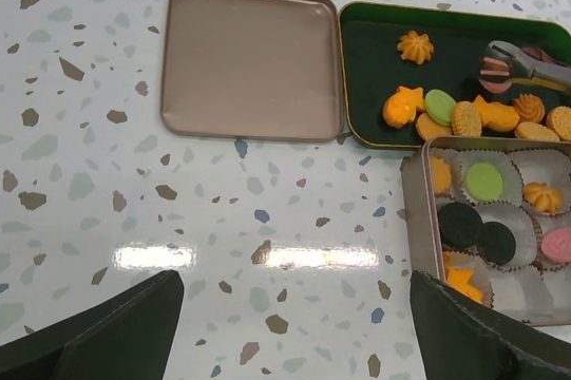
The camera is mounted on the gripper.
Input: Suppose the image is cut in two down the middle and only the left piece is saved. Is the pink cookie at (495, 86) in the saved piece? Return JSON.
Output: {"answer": "no"}
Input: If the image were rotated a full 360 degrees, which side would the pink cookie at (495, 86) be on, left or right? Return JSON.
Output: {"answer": "right"}
